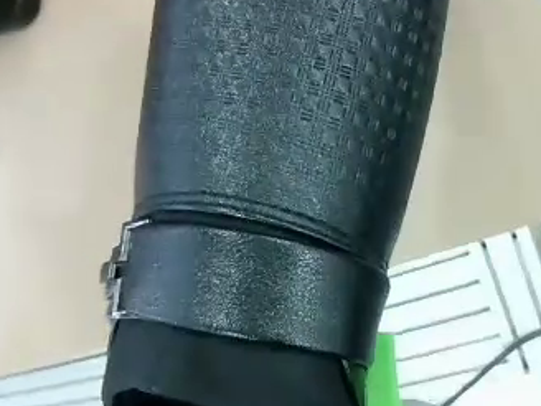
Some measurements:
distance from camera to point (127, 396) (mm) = 112
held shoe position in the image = (302, 75)
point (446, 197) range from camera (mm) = 399
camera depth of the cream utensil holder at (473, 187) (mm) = no cream utensil holder visible
